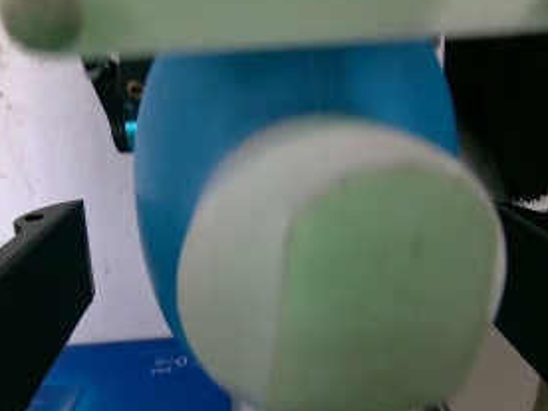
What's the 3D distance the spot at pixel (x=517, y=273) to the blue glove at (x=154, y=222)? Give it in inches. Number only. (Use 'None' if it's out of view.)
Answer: None
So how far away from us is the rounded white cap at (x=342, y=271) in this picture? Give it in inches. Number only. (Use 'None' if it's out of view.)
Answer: 2.6
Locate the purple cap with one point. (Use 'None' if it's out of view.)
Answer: None
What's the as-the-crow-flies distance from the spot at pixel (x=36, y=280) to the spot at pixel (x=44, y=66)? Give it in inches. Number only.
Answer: 8.3
